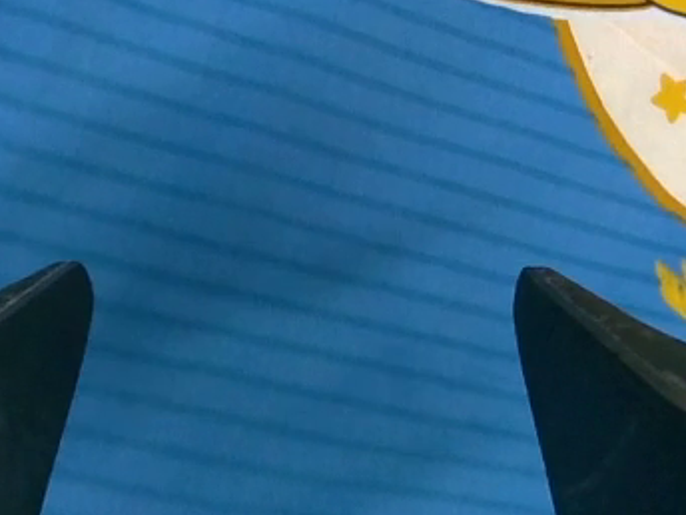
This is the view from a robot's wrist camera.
(1) What's the distance from my viewpoint to the mat at (280,100), in centimeters? No need to be exact. Number only.
Solution: 22
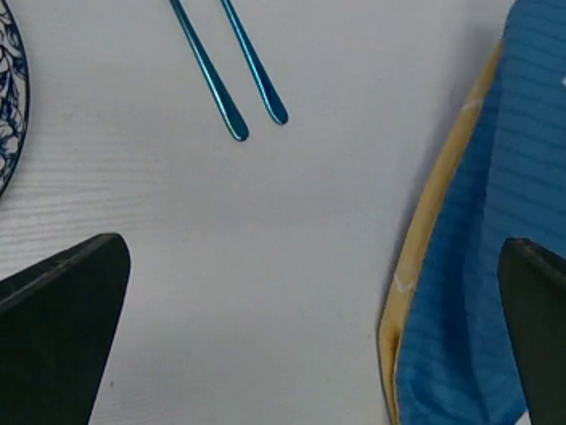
(2) What's the distance from my viewpoint to the spot at (214,351), in centimeters? No need to be exact. Number only.
Solution: 37
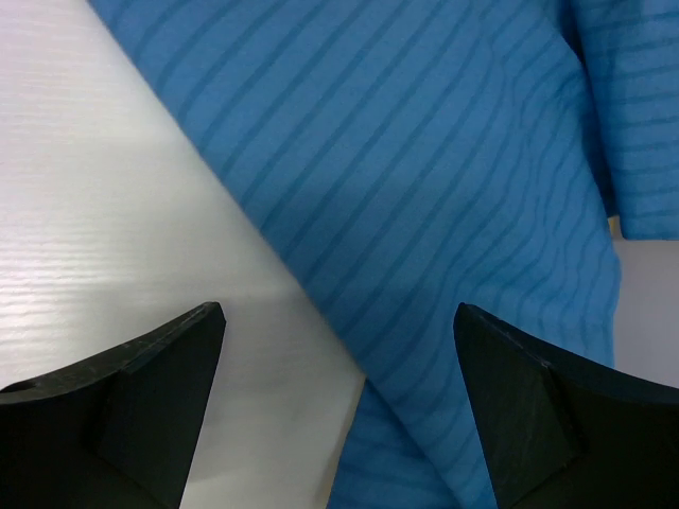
(3) What's the distance from my viewpoint to the blue cloth at (445,159), in centimeters? No need to be exact. Number only.
Solution: 17
